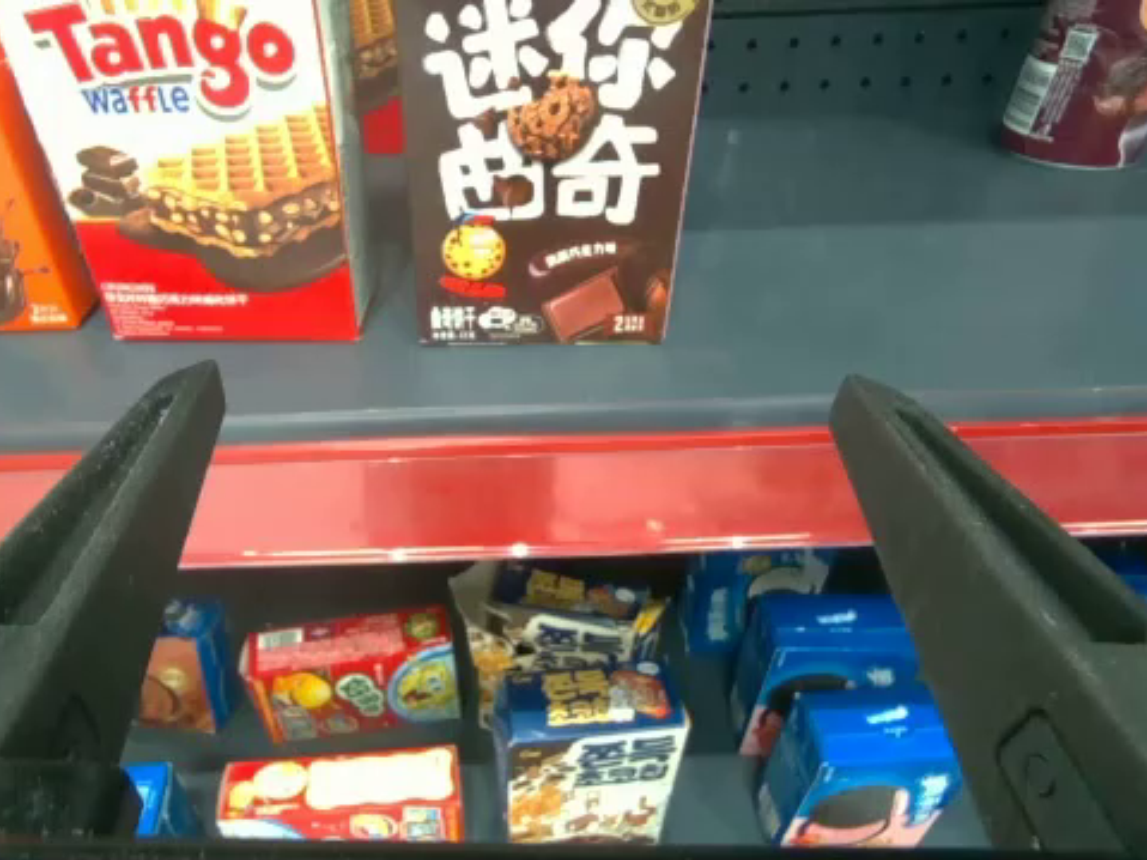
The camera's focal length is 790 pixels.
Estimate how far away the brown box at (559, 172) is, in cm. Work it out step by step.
Actual span: about 8.9 cm
Edges: (410, 172), (686, 172)
Span in the image = 686 - 410 = 276 px
Distance from the camera = focal length * actual span / span in the image = 790 * 8.9 / 276 = 25.5 cm
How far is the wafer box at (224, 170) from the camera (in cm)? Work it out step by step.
Actual span: about 10.1 cm
Edges: (51, 170), (360, 170)
Span in the image = 360 - 51 = 309 px
Distance from the camera = focal length * actual span / span in the image = 790 * 10.1 / 309 = 25.8 cm
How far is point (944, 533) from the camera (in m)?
0.097
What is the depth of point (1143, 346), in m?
0.296
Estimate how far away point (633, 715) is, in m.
0.457
